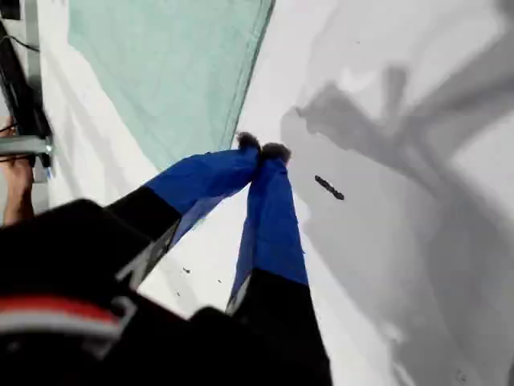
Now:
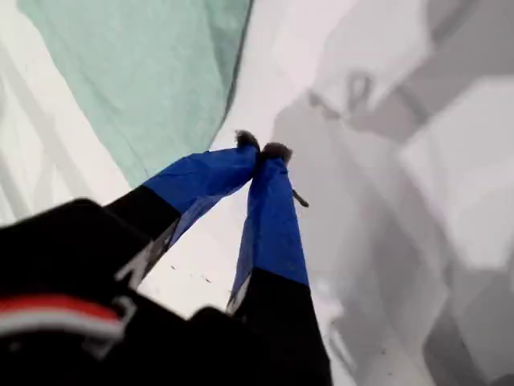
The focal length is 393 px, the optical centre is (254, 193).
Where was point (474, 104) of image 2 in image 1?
[492, 34]
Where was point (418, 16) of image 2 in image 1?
out of view
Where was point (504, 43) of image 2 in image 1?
out of view
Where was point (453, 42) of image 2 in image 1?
out of view
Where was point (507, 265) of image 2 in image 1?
out of view
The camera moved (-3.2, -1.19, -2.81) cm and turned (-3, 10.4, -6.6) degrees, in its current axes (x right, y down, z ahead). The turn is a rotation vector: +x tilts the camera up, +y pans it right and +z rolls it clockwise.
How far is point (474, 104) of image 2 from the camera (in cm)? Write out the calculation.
In image 1: (492, 34)
Lens distortion: small
With the camera's turn undone = (492, 34) rotated by (3, -10.4, 6.6) degrees = (423, 48)
Shift in y = 48 - 104 = -56 px
Pixels from centre = 48 - 193 = -145 px
Depth = (focal length * move down - pixels from centre * move ahead) / shift = (393 * (-1.19) - (-145) * (-2.81)) / (-56) = (-467.67 - 407.45) / (-56) = -875.12 / (-56) = 15.6 cm
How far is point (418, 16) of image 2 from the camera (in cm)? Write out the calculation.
In image 1: out of view, so can't triangulate
Estimated depth ~ 16.5 cm
